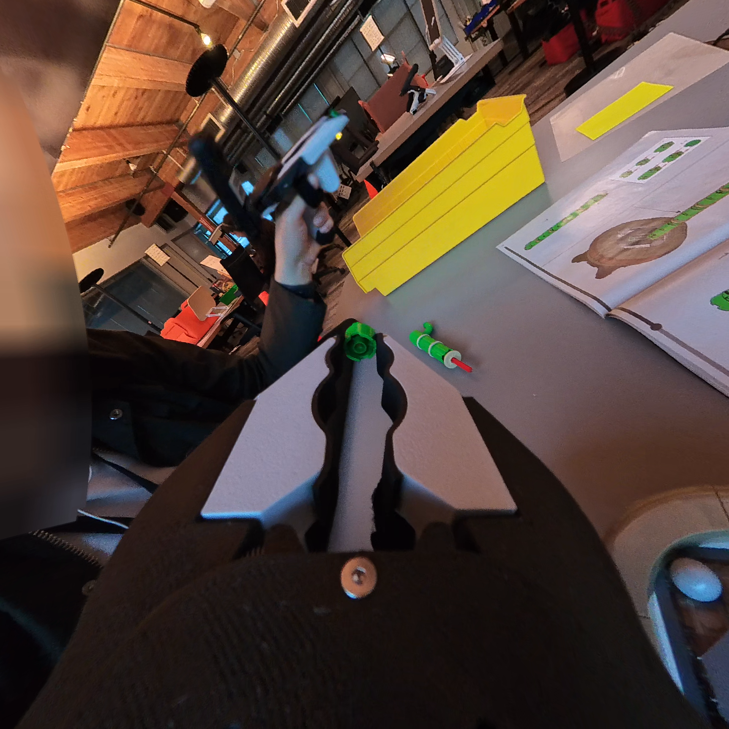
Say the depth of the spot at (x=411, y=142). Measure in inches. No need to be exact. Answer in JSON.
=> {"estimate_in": 57}
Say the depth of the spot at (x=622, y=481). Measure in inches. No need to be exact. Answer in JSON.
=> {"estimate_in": 6}
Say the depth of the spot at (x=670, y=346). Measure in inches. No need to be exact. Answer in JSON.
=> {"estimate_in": 7}
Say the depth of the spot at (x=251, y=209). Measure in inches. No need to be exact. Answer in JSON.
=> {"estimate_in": 15}
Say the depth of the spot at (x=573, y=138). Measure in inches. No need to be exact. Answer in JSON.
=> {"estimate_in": 17}
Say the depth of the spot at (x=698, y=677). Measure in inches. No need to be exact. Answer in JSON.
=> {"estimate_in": 3}
